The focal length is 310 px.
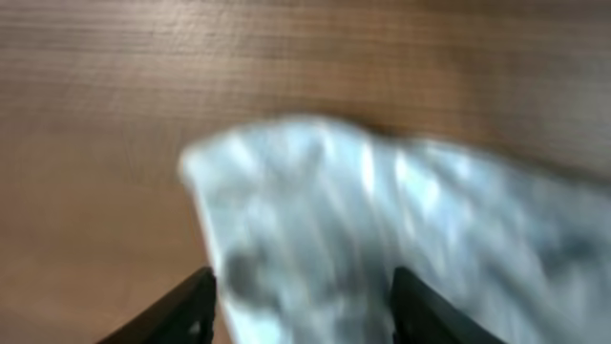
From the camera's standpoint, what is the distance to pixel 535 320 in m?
0.11

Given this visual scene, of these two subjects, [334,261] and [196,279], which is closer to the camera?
[196,279]

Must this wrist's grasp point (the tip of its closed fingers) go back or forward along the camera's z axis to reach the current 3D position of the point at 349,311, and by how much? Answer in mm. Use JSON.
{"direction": "forward", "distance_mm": 23}

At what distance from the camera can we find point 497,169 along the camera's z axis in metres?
0.09

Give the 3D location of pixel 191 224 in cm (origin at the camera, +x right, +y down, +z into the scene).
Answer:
(-4.3, 1.9, 11.7)

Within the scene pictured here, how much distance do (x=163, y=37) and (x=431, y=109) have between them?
8.1cm

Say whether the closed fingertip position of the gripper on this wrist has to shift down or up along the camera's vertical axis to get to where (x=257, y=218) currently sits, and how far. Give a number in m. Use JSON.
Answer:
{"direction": "up", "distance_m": 0.018}

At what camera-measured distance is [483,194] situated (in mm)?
96

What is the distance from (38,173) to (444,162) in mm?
146

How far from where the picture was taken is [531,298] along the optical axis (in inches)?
4.28

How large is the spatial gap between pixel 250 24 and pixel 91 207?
0.310 ft

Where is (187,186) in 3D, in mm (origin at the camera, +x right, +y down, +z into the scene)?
(-42, 5, 110)

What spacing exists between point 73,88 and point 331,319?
12.3cm

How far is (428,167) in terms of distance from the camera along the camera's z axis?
0.10 metres

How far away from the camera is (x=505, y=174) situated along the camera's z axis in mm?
93

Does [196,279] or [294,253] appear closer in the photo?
[196,279]

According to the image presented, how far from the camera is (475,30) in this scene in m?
0.08

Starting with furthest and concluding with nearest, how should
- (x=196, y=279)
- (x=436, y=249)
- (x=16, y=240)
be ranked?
(x=16, y=240), (x=436, y=249), (x=196, y=279)

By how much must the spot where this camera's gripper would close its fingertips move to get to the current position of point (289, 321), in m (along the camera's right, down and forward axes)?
(-0.006, 0.026, 0.029)

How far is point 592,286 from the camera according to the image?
0.10 metres

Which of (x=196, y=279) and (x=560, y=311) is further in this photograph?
(x=560, y=311)

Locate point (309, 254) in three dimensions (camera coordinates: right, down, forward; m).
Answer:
(0.001, 0.029, 0.111)

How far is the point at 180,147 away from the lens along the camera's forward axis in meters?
0.10

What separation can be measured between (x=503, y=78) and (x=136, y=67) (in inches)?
4.21

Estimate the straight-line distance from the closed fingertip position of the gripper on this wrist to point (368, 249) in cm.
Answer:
2.7

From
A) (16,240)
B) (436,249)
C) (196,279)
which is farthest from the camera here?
(16,240)

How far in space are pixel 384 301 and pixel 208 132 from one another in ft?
0.29
